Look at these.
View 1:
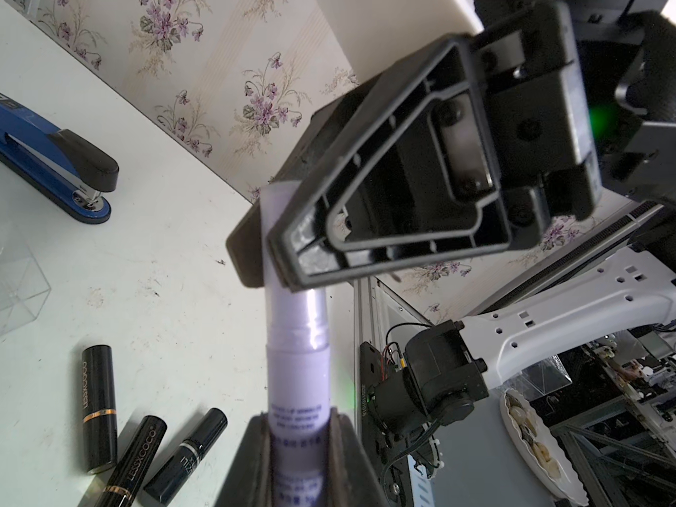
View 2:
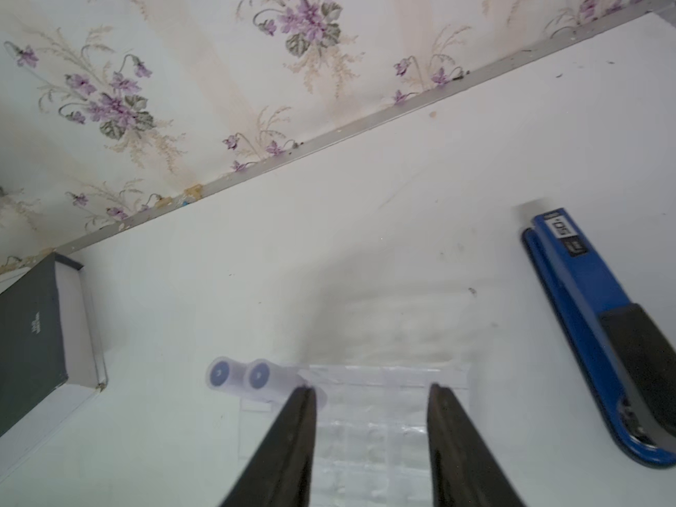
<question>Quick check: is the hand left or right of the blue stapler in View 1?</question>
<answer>right</answer>
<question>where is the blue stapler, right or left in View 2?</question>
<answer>right</answer>
